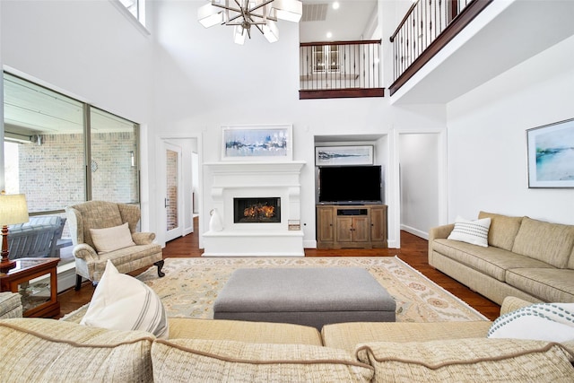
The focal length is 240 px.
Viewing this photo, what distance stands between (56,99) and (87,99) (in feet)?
1.13

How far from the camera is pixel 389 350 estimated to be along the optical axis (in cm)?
59

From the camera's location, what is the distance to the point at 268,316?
5.55ft

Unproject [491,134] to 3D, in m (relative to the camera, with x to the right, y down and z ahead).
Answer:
(2.93, -0.82, 3.44)

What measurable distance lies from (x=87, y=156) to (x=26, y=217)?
1.50 metres

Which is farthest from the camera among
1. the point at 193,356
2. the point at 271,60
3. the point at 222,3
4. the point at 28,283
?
the point at 271,60

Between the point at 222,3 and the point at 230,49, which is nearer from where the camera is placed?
the point at 222,3

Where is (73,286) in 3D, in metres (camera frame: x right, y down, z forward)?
(-2.60, 1.16, 2.92)

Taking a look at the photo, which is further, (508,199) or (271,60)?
(271,60)

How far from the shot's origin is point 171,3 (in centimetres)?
459

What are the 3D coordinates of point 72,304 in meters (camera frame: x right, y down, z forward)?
(-2.24, 1.18, 2.49)

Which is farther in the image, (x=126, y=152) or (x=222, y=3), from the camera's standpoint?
(x=126, y=152)

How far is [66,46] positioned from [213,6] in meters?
1.82

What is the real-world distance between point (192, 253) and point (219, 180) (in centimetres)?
140

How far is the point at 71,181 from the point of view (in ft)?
10.1

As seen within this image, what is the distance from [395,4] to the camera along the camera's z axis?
4.56 m

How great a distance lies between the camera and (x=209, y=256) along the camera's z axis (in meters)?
4.11

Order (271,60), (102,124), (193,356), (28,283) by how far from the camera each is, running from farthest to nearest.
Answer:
(271,60), (102,124), (28,283), (193,356)

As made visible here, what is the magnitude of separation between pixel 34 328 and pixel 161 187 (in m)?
4.52

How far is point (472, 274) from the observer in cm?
263

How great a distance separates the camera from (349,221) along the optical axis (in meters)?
4.56

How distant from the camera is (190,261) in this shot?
3820 mm

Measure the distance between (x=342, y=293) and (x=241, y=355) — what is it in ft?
4.50
